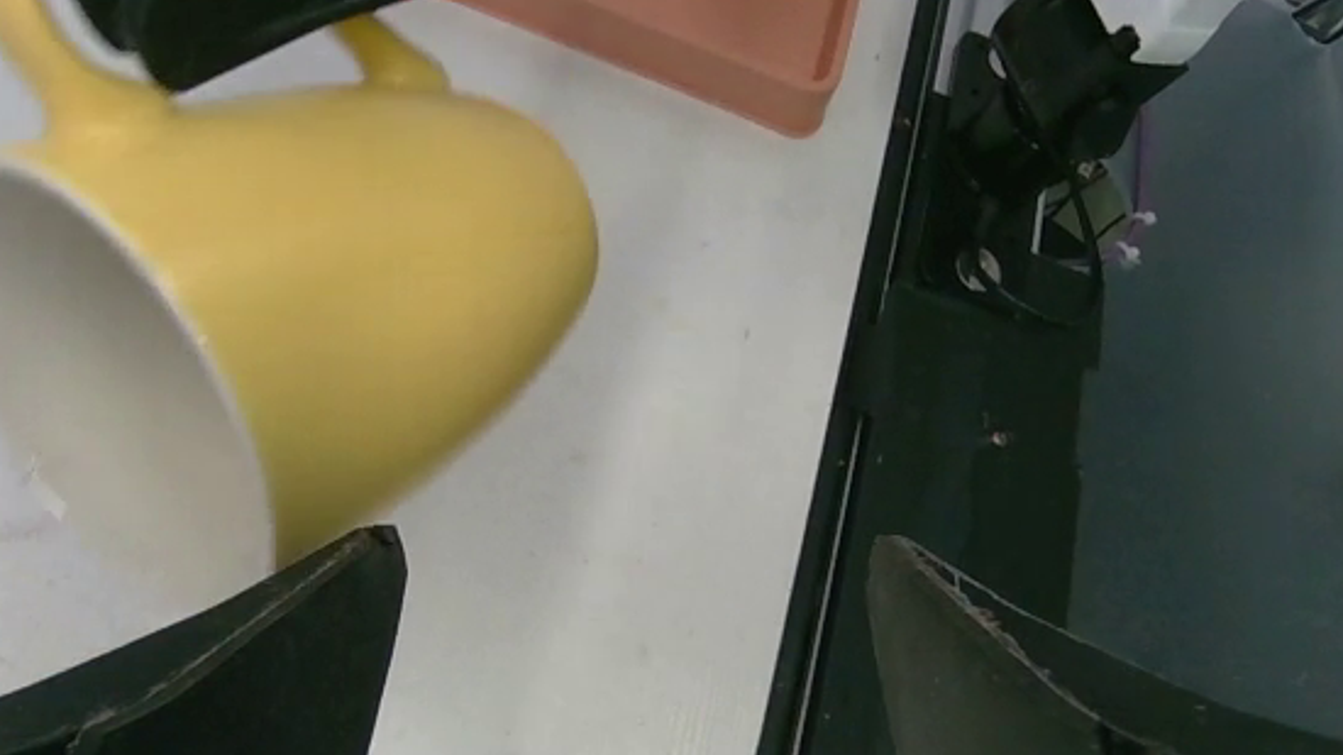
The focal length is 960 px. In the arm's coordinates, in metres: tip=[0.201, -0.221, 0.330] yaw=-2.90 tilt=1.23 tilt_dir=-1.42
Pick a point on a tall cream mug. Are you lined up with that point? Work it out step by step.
Tall cream mug: pixel (235, 316)
Where the gripper would land if lowered vertically: (490, 702)
Offset right in the image ≈ -0.058 m
Offset up in the image ≈ 0.025 m
Image right, in the arm's axes = (cos(yaw), sin(yaw)) = (cos(-2.90), sin(-2.90)) = (-0.971, -0.239)
Image up, in the arm's axes = (-sin(yaw), cos(yaw)) = (0.239, -0.971)
Move = offset right × image right + offset up × image up = -0.058 × (-0.971, -0.239) + 0.025 × (0.239, -0.971) = (0.062, -0.010) m
Target = tip + move = (0.201, -0.221) + (0.062, -0.010) = (0.263, -0.231) m
Length of the move = √(0.062² + (-0.010)²) = 0.063 m
Lined up (within 0.02 m)? 0.063 ≥ 0.02, so no
